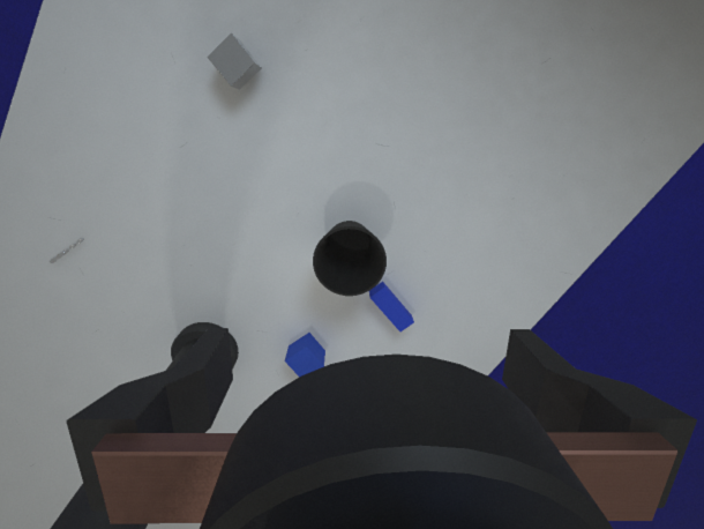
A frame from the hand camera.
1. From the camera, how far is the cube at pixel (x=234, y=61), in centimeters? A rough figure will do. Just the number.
38
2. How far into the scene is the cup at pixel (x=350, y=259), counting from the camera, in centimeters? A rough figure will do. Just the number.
49
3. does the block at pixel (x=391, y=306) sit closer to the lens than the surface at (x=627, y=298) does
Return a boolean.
true
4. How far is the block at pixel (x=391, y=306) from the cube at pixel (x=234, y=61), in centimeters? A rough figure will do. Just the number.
33
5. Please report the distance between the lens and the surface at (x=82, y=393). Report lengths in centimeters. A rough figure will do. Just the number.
56
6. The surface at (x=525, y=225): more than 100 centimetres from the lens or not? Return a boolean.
false
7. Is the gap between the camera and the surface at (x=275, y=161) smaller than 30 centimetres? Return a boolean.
false
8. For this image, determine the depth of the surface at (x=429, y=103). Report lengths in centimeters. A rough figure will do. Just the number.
43
